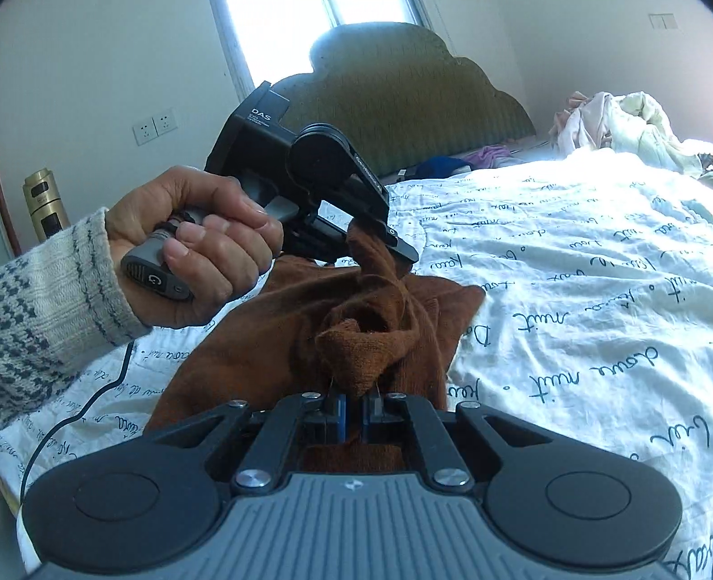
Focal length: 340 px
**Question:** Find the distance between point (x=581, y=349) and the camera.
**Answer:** About 184 mm.

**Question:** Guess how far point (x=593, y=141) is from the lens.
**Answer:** About 696 mm.

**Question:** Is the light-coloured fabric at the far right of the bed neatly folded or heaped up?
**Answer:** Heaped up

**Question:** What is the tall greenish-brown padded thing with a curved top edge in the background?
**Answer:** A headboard

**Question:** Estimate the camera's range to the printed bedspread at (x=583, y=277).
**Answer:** About 246 mm.

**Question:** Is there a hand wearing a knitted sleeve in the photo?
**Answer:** Yes, on the left

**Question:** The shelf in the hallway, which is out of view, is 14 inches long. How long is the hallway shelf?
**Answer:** 14 inches

